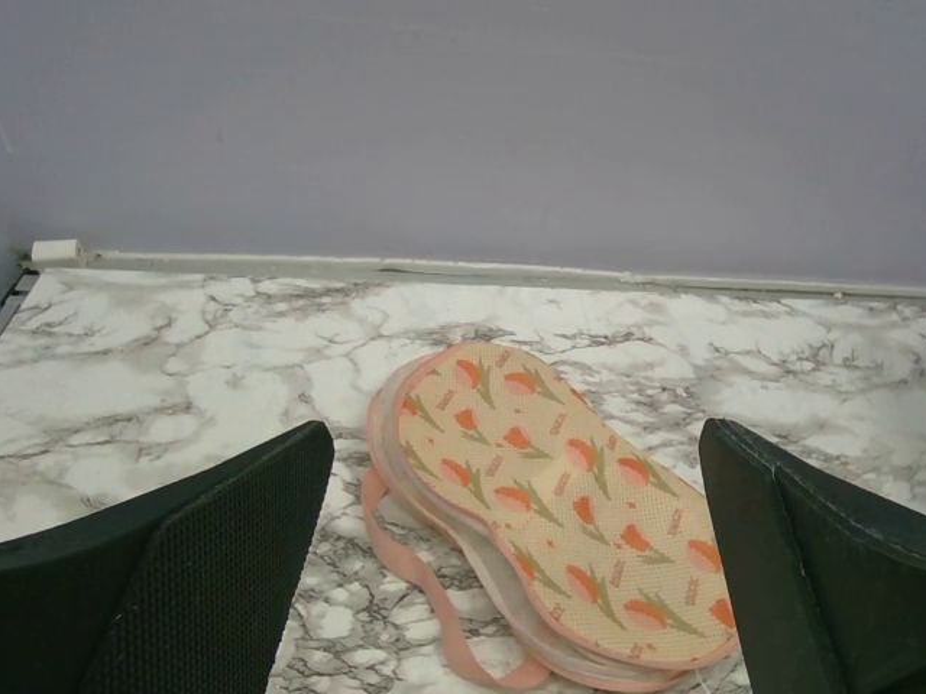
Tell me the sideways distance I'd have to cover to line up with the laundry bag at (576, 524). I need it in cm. 3.1 right
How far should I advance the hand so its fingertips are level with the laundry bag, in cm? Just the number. 11.4
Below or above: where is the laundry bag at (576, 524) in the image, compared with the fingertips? below
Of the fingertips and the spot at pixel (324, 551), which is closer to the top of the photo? the fingertips
